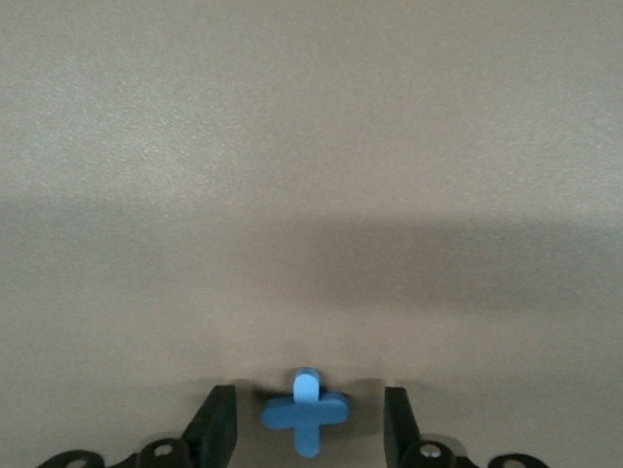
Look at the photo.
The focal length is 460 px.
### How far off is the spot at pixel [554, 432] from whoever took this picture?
Relative to the camera, the spot at pixel [554, 432] sits at a depth of 15.6 centimetres.

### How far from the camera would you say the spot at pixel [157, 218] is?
The distance between the lens and the spot at pixel [157, 218] is 15.7 centimetres.

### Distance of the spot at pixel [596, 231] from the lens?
In this image, the depth of the spot at pixel [596, 231] is roughly 15.1 centimetres.

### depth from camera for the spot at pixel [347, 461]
The photo places the spot at pixel [347, 461] at a depth of 16.1 centimetres.

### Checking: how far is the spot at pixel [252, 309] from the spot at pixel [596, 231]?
The estimated distance from the spot at pixel [596, 231] to the spot at pixel [252, 309] is 12.2 centimetres.

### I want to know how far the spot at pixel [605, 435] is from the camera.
Relative to the camera, the spot at pixel [605, 435] sits at a depth of 15.5 centimetres.

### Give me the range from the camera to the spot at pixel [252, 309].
The estimated depth of the spot at pixel [252, 309] from the camera is 15.8 centimetres.

